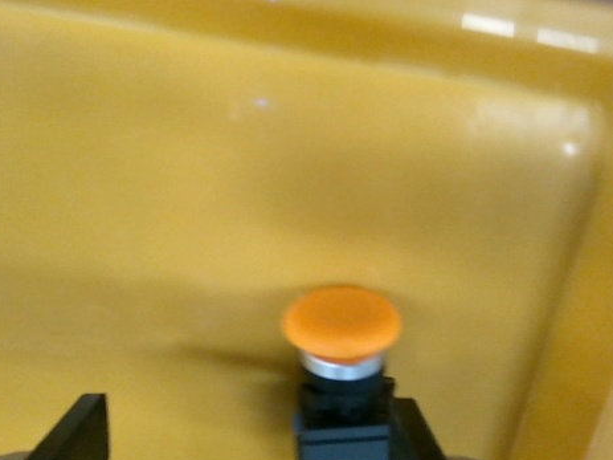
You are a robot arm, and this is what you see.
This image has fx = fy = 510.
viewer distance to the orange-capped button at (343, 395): 17.4 cm.
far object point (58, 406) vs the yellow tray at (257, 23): Point (58, 406).
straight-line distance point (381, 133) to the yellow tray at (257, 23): 5.4 cm.
